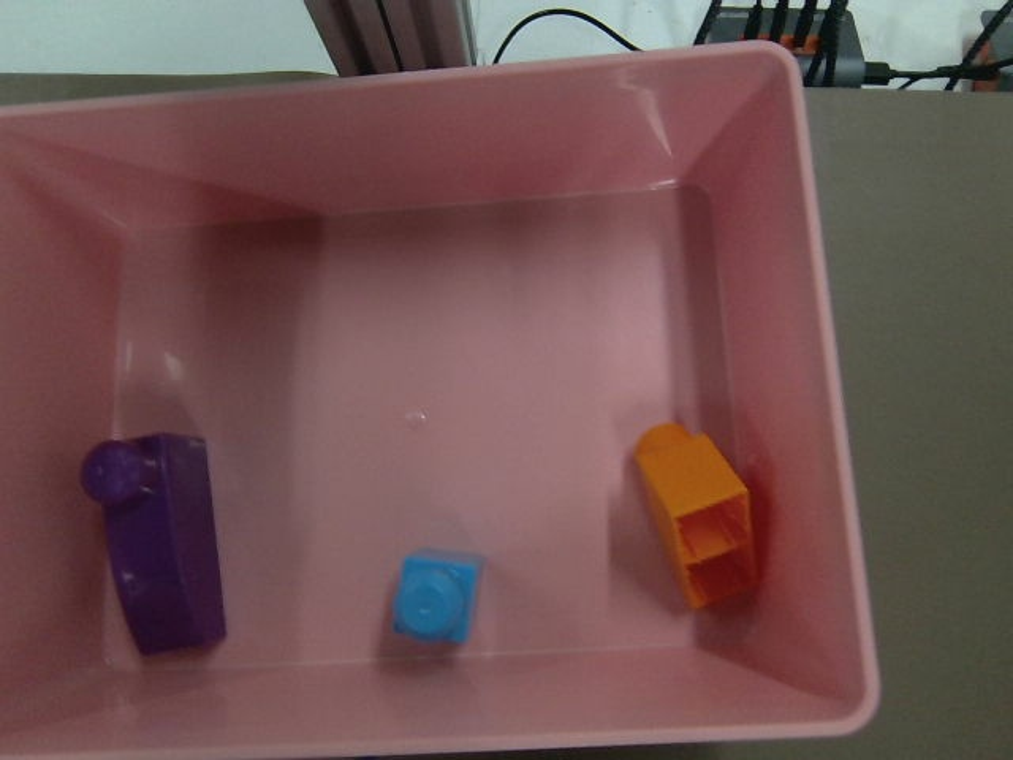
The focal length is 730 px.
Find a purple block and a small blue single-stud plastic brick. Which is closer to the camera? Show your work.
Purple block: pixel (149, 483), depth ≈ 31.0 cm
Small blue single-stud plastic brick: pixel (434, 602), depth ≈ 28.2 cm
Depths: 28.2 < 31.0
Closer: small blue single-stud plastic brick
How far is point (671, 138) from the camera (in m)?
0.327
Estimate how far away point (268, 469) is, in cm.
35.2
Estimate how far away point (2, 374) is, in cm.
29.5
